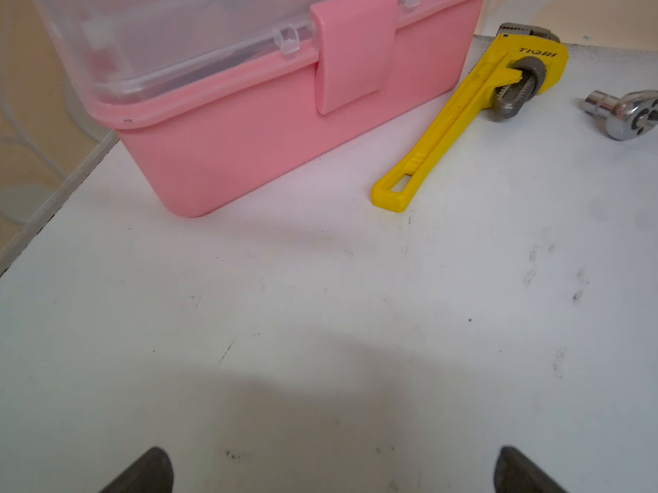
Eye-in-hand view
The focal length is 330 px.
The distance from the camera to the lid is 14 centimeters.
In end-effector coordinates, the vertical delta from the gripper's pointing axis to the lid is 11 centimeters up.
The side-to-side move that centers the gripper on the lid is 8 centimeters to the left.
